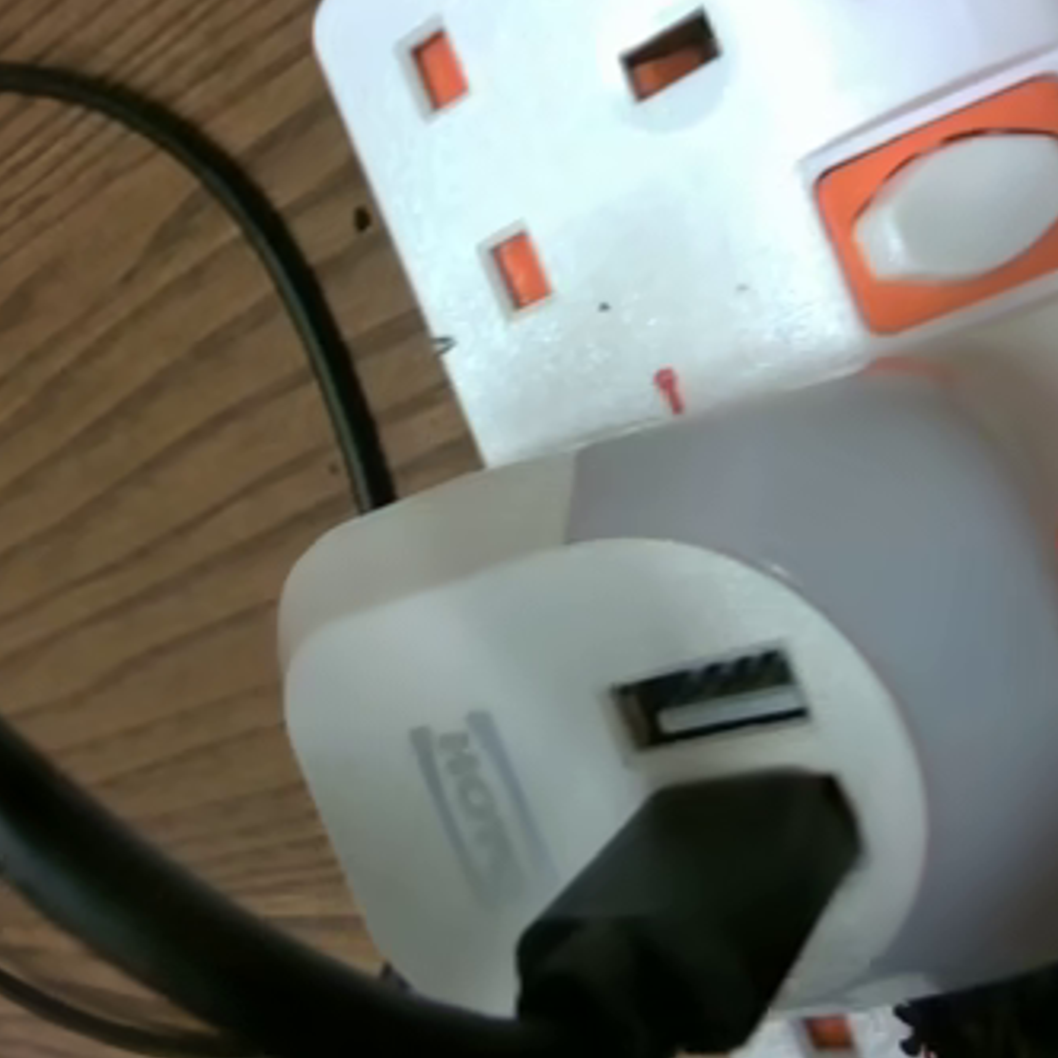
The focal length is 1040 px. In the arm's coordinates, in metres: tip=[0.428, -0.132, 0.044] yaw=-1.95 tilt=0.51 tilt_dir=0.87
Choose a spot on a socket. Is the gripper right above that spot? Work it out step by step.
Socket: at (721, 132)
Where the gripper would land: (450, 884)
Offset right in the image ≈ 0.014 m
Offset up in the image ≈ 0.066 m
Image right, in the arm's axes = (cos(yaw), sin(yaw)) = (cos(-1.95), sin(-1.95)) = (-0.370, -0.929)
Image up, in the arm's axes = (-sin(yaw), cos(yaw)) = (0.929, -0.370)
Move = offset right × image right + offset up × image up = 0.014 × (-0.370, -0.929) + 0.066 × (0.929, -0.370) = (0.056, -0.037) m
Target = tip + move = (0.428, -0.132) + (0.056, -0.037) = (0.484, -0.169) m
Distance to move = √(0.056² + (-0.037)²) = 0.067 m
Lined up (within 0.02 m)? 0.067 ≥ 0.02, so no
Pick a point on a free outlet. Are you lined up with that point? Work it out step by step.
Free outlet: at (559, 160)
Where the gripper would land: (450, 884)
Offset right in the image ≈ -0.003 m
Offset up in the image ≈ 0.064 m
Image right, in the arm's axes = (cos(yaw), sin(yaw)) = (cos(-1.95), sin(-1.95)) = (-0.370, -0.929)
Image up, in the arm's axes = (-sin(yaw), cos(yaw)) = (0.929, -0.370)
Move = offset right × image right + offset up × image up = -0.003 × (-0.370, -0.929) + 0.064 × (0.929, -0.370) = (0.061, -0.021) m
Target = tip + move = (0.428, -0.132) + (0.061, -0.021) = (0.489, -0.153) m
Distance to move = √(0.061² + (-0.021)²) = 0.065 m
Lined up (within 0.02 m)? 0.065 ≥ 0.02, so no
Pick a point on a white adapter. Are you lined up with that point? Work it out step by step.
White adapter: at (721, 623)
Where the gripper would land: (450, 884)
Offset right in the image ≈ 0.025 m
Offset up in the image ≈ 0.032 m
Image right, in the arm's axes = (cos(yaw), sin(yaw)) = (cos(-1.95), sin(-1.95)) = (-0.370, -0.929)
Image up, in the arm's axes = (-sin(yaw), cos(yaw)) = (0.929, -0.370)
Move = offset right × image right + offset up × image up = 0.025 × (-0.370, -0.929) + 0.032 × (0.929, -0.370) = (0.020, -0.035) m
Target = tip + move = (0.428, -0.132) + (0.020, -0.035) = (0.448, -0.167) m
Distance to move = √(0.020² + (-0.035)²) = 0.040 m
Lined up (within 0.02 m)? 0.040 ≥ 0.02, so no
